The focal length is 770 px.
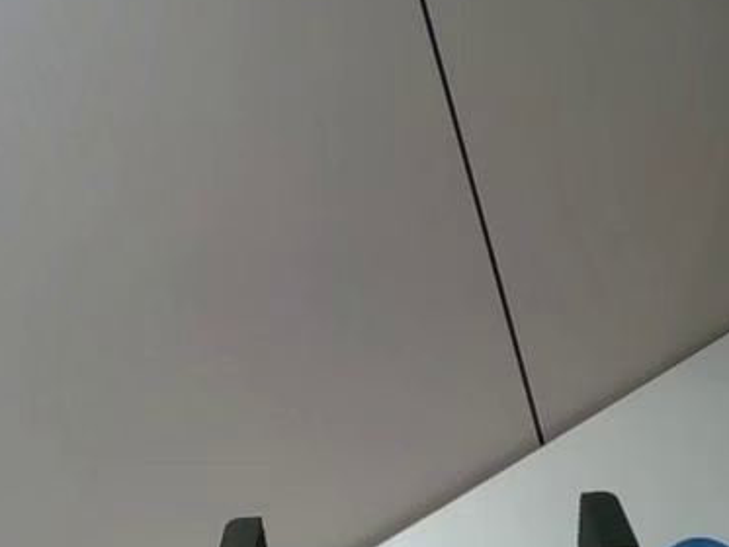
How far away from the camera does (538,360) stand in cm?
59.8

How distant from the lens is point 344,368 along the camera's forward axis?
529 mm

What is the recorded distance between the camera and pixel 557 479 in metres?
0.55

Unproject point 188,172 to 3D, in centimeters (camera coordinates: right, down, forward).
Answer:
(-10.5, -6.0, 46.6)

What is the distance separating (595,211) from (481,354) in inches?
5.75

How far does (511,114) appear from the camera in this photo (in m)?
0.55

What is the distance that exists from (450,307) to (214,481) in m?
0.20

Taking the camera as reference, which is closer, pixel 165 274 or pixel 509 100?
pixel 165 274

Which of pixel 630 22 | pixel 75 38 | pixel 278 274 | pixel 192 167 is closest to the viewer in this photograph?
pixel 75 38

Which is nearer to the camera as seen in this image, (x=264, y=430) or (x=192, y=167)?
(x=192, y=167)

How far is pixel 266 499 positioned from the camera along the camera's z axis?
519 mm

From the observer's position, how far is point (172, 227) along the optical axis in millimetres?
467

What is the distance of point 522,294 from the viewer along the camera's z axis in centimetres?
58.2

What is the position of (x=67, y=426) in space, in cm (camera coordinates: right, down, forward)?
(-17.4, 9.0, 45.8)

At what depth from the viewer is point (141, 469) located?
480 millimetres

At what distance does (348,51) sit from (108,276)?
8.06 inches

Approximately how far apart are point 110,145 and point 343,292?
173 millimetres

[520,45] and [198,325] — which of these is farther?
[520,45]

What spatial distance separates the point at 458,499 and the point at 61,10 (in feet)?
1.35

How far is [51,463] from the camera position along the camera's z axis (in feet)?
1.50

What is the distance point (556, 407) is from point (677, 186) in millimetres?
211

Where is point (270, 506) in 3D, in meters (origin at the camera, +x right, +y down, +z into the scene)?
(-0.063, 0.157, 0.521)

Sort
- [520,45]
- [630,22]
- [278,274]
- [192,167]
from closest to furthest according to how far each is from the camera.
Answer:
1. [192,167]
2. [278,274]
3. [520,45]
4. [630,22]
